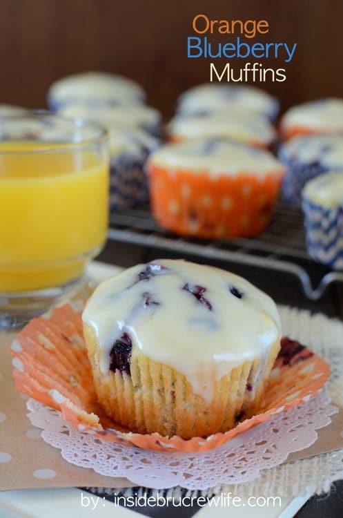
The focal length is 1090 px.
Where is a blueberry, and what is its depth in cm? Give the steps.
Position in the image: (121, 354)
Endpoints: (119, 370), (125, 333)
Apparent size = sqrt((125 - 119)^2 + (370 - 333)^2) = 37 px
Actual size ≈ 1.3 cm
Distance from the camera = focal length * actual size / apparent size = 1090 * 1.3 / 37 = 38.3 cm
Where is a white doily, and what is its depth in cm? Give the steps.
Position in the image: (189, 465)
Endpoints: (48, 443), (315, 438)
Apparent size = sqrt((315 - 48)^2 + (443 - 438)^2) = 267 px
Actual size ≈ 9.1 cm
Distance from the camera = focal length * actual size / apparent size = 1090 * 9.1 / 267 = 37.1 cm
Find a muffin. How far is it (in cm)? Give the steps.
Position in the image: (179, 348)
Endpoints: (85, 341), (276, 353)
Apparent size = sqrt((276 - 85)^2 + (353 - 341)^2) = 191 px
Actual size ≈ 6.8 cm
Distance from the camera = focal length * actual size / apparent size = 1090 * 6.8 / 191 = 38.8 cm
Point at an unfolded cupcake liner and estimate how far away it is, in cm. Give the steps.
Position in the image: (80, 406)
Endpoints: (14, 370), (306, 400)
Apparent size = sqrt((306 - 14)^2 + (400 - 370)^2) = 294 px
Actual size ≈ 11.1 cm
Distance from the camera = focal length * actual size / apparent size = 1090 * 11.1 / 294 = 41.2 cm
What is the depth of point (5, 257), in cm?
47.8
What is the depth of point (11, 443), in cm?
37.7
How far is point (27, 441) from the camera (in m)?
0.38
